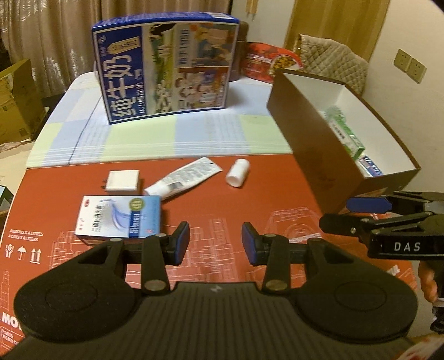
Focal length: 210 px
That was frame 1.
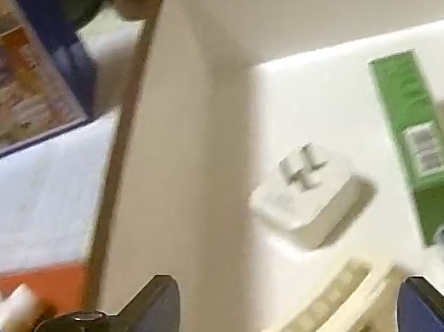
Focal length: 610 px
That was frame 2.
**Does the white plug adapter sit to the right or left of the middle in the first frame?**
Left

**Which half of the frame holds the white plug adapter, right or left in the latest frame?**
Right

